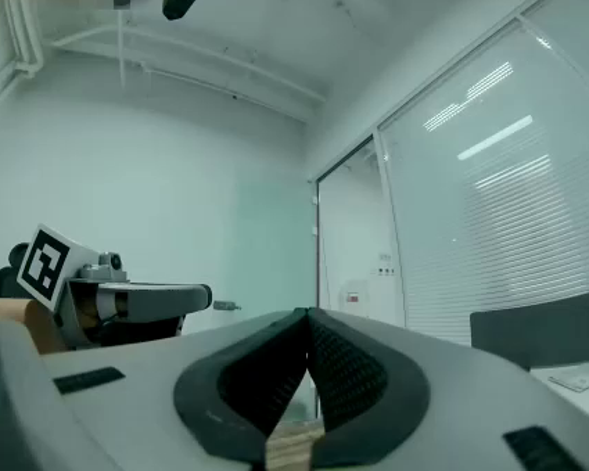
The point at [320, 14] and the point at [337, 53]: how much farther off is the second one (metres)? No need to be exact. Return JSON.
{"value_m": 0.4}
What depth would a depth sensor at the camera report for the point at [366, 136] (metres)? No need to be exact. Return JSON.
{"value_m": 1.6}
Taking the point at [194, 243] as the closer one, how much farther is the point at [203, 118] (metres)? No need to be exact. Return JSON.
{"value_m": 0.3}
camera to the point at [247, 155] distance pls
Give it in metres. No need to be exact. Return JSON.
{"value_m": 2.1}
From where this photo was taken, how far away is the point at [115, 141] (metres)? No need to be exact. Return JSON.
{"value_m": 1.6}
